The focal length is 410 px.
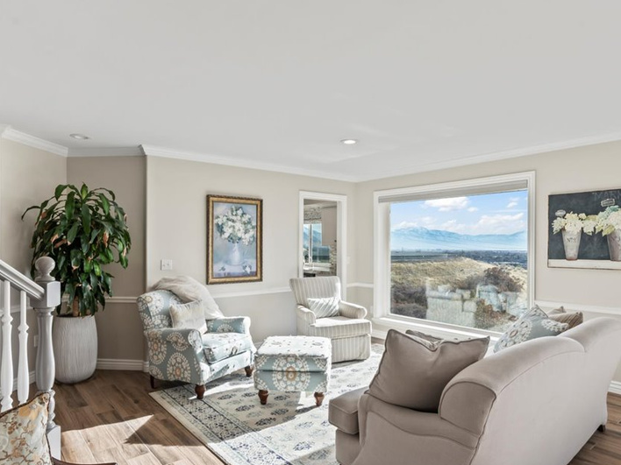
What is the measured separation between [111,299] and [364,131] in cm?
313

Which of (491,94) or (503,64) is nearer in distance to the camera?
(503,64)

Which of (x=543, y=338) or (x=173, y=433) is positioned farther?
(x=173, y=433)

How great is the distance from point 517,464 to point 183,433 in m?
2.16

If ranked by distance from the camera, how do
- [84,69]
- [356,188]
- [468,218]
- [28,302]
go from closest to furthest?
[84,69] < [28,302] < [468,218] < [356,188]

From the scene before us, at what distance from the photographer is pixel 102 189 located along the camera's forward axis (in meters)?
4.32

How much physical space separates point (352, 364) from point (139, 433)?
91.6 inches

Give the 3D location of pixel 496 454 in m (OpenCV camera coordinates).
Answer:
(0.78, 0.93, 1.67)

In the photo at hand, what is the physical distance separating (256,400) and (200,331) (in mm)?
842

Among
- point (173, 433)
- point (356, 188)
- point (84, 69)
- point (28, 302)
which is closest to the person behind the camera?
point (84, 69)

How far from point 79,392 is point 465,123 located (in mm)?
4098

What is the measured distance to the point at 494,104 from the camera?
2943mm

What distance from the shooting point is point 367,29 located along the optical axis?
1934 mm

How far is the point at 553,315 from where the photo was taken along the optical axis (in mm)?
2806

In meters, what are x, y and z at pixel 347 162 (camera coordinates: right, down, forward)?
(0.46, -0.84, 5.02)

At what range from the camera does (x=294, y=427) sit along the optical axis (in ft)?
9.71

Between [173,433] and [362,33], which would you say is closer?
[362,33]

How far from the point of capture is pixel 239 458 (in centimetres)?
254

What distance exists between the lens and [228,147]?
4312mm

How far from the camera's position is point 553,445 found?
212cm

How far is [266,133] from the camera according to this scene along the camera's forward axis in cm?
376

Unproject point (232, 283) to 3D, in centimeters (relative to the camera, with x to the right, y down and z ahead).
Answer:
(-92, 61, 489)

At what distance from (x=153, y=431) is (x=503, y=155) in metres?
4.21
